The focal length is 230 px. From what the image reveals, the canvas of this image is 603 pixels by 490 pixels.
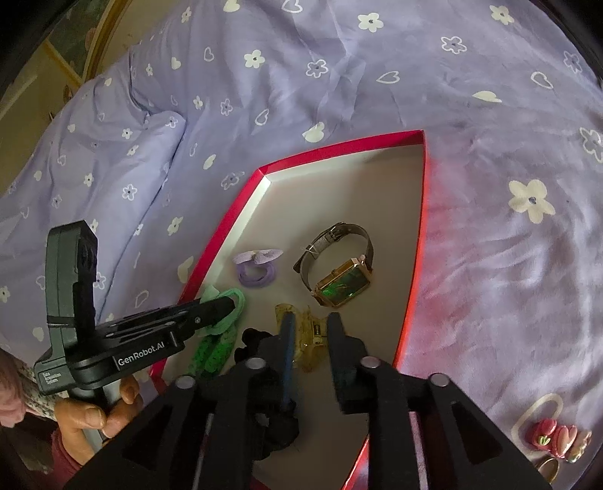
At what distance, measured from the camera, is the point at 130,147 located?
1.601 feet

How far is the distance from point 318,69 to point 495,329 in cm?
43.6

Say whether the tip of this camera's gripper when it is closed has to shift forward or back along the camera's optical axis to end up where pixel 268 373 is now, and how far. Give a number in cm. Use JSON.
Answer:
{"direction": "back", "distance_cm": 5.3}

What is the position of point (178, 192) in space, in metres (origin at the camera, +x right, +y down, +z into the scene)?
(-0.284, -0.147, 0.445)

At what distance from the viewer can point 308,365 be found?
0.13 meters

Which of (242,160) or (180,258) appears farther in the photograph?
(242,160)

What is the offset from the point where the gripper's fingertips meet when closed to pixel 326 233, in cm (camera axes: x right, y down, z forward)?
(1.5, -5.6, 5.0)

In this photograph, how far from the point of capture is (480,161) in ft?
0.46

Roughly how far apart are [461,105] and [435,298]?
8.44 inches

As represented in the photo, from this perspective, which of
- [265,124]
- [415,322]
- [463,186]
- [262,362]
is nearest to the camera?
[262,362]

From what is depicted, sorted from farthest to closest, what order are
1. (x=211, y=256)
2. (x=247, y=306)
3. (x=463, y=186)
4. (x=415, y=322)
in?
(x=211, y=256), (x=247, y=306), (x=463, y=186), (x=415, y=322)

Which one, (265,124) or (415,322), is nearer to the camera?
(415,322)

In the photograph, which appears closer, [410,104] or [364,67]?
[410,104]

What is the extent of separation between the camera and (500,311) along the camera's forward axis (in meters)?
0.09

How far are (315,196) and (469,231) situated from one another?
148 millimetres

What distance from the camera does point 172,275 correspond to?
0.29 m

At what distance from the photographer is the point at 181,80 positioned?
0.42 meters

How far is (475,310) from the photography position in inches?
4.05

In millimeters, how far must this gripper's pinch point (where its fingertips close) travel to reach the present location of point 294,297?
47

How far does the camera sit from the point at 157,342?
105mm

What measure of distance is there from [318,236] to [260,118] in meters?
0.33

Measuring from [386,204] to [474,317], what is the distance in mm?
109

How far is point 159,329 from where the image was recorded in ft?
0.36

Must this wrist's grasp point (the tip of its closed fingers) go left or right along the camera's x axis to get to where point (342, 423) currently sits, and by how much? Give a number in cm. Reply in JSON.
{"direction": "right", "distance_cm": 1.9}

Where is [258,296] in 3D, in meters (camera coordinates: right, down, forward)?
(-0.041, 0.032, 0.196)

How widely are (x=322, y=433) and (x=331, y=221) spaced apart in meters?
0.16

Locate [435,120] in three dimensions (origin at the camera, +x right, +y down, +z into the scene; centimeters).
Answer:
(13.4, -14.4, 18.1)
